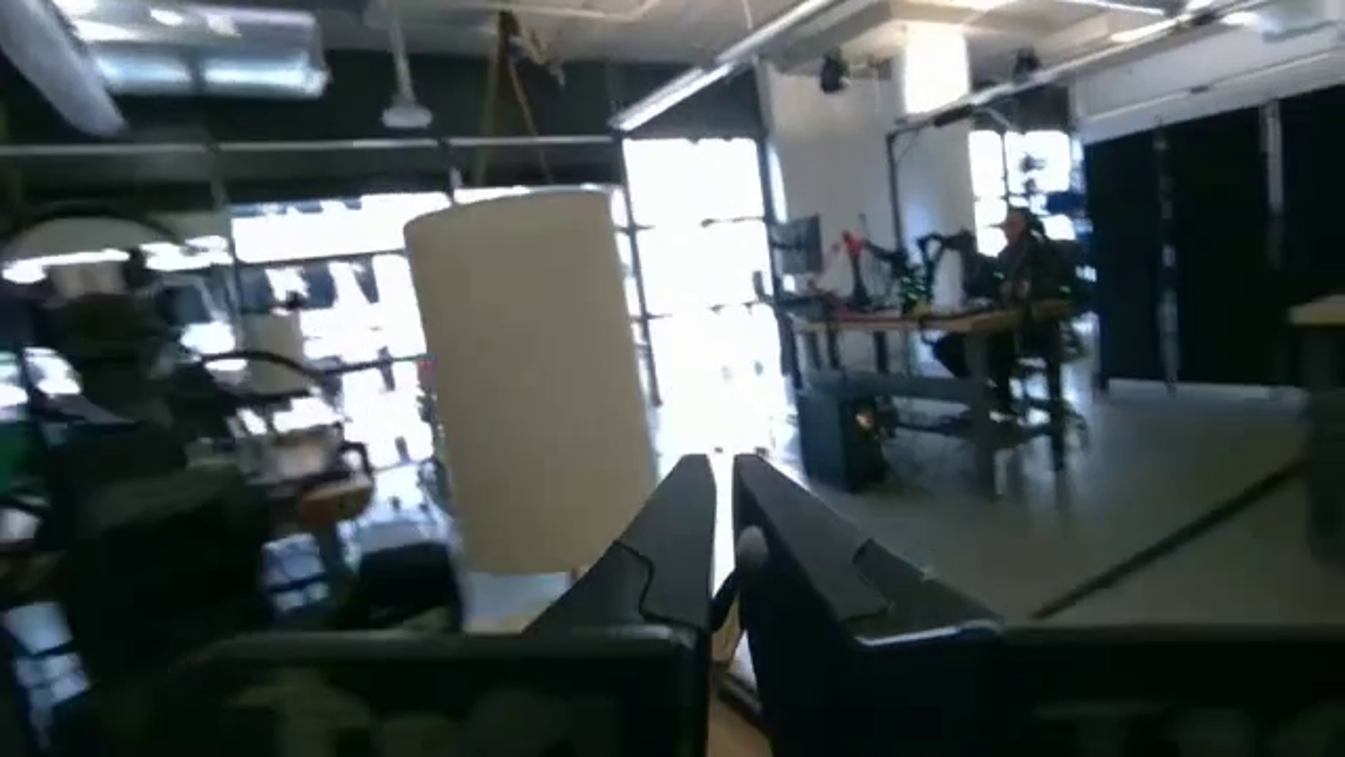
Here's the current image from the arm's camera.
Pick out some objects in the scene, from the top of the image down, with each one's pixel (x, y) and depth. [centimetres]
1. black curtain: [1312, 125], 363.0 cm
2. black curtain: [1121, 173], 436.1 cm
3. computer monitor: [795, 247], 420.1 cm
4. black curtain: [1230, 305], 400.1 cm
5. white cylindrical lampshade: [526, 318], 43.6 cm
6. wooden workbench: [1320, 322], 207.3 cm
7. black computer tower: [839, 444], 346.3 cm

